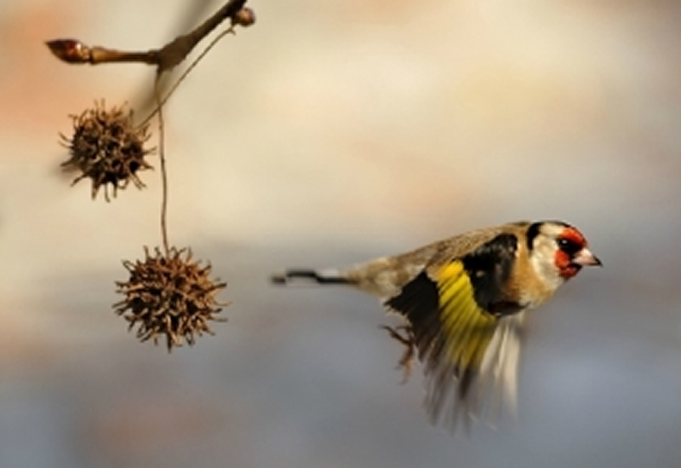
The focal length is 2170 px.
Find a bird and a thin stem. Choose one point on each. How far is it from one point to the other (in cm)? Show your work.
Bird: at (466, 307), depth ≈ 78.4 cm
Thin stem: at (163, 165), depth ≈ 70.6 cm
Offset across the image ≈ 11.4 cm
Depth offset = 78.4 - 70.6 = 7.8 cm
Total distance = √(offset across the image² + depth offset²) = √(11.4² + 7.8²) = 13.8 cm
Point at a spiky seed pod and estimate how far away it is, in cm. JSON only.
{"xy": [169, 297], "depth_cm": 73.8}
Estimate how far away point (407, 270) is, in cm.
84.2
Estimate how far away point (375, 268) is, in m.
0.856
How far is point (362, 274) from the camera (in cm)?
85.2
